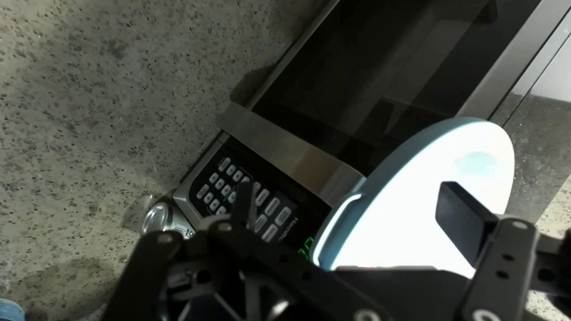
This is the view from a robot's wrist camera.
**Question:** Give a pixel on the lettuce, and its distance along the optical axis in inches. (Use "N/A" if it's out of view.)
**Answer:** N/A

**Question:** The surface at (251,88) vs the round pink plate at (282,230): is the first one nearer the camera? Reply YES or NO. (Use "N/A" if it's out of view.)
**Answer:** N/A

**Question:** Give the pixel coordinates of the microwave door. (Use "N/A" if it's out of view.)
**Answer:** (394,73)

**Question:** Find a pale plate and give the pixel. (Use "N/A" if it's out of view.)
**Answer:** (407,203)

